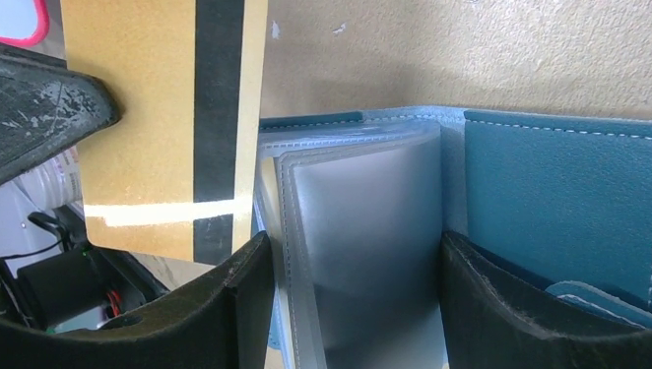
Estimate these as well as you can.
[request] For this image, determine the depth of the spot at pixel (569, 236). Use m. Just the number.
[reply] 0.094
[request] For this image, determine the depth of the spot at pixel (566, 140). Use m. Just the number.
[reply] 0.090
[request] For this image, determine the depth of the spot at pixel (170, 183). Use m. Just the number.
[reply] 0.134
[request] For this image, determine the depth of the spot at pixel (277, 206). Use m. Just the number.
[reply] 0.117
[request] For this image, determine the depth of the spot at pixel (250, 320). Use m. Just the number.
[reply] 0.107
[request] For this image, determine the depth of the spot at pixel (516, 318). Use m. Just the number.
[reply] 0.072
